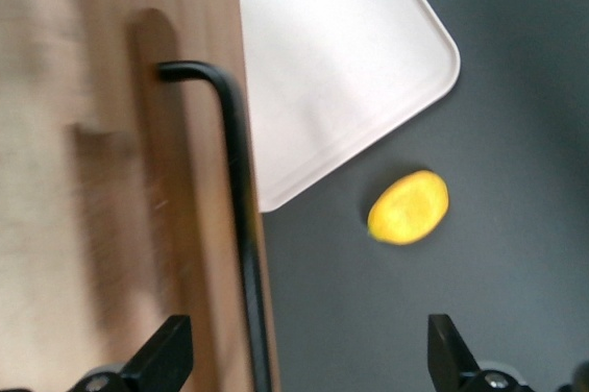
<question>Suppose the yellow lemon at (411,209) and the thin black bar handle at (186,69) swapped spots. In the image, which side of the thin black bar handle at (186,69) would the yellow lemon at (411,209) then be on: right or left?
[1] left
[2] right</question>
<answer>[1] left</answer>
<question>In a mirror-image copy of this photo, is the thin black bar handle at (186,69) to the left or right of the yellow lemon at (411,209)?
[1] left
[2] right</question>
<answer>[2] right</answer>
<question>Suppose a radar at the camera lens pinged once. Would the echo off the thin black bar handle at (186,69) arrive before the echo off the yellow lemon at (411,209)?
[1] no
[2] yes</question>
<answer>[2] yes</answer>
